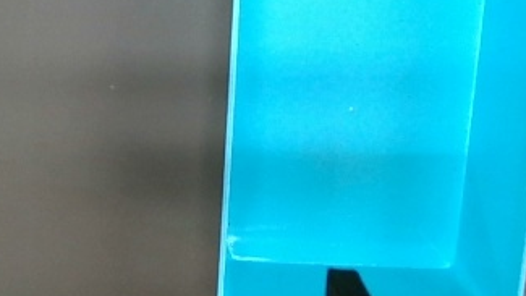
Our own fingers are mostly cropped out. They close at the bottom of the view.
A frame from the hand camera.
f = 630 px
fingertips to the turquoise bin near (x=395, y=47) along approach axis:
394 mm.
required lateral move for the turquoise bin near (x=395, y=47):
Right.
